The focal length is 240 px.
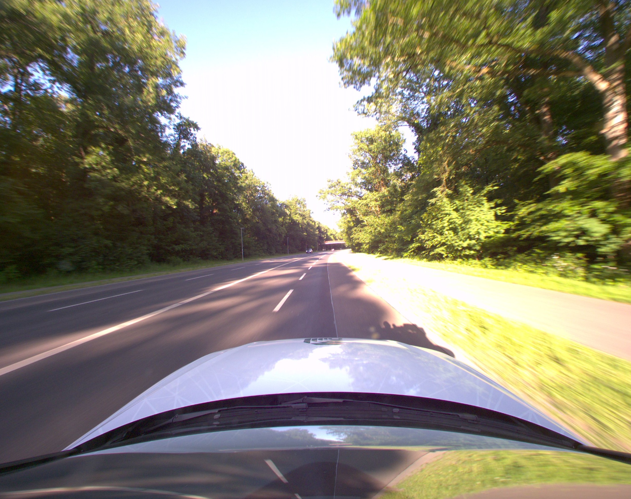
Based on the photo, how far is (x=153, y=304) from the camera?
22.3 ft

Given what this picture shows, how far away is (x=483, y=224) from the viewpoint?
14106mm

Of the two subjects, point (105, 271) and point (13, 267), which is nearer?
point (13, 267)

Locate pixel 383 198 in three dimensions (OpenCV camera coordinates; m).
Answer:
(9.50, -7.31, 35.52)

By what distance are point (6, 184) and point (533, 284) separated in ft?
72.8

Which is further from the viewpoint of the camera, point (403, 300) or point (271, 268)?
point (271, 268)

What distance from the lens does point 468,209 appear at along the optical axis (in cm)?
1346

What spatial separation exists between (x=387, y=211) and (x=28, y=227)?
1414 inches

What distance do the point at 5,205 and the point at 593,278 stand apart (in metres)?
24.7

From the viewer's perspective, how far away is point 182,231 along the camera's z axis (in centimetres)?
2622

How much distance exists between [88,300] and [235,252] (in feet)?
114

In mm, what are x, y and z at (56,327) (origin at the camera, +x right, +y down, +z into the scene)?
(-5369, 1602, 4812)

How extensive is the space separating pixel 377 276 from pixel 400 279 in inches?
65.8

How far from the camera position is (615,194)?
842cm

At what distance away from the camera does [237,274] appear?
48.7 feet

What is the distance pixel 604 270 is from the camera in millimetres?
7872

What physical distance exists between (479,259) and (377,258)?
17.2 metres

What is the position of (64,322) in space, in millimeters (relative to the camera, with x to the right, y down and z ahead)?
(-5504, 1590, 5093)

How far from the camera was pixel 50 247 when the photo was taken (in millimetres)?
14358

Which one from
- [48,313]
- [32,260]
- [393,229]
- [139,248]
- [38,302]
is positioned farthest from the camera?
[393,229]

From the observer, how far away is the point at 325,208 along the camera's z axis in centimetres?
4616

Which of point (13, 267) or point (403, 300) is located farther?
point (13, 267)

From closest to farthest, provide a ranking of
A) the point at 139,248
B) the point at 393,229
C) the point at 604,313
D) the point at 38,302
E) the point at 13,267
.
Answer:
the point at 604,313
the point at 38,302
the point at 13,267
the point at 139,248
the point at 393,229
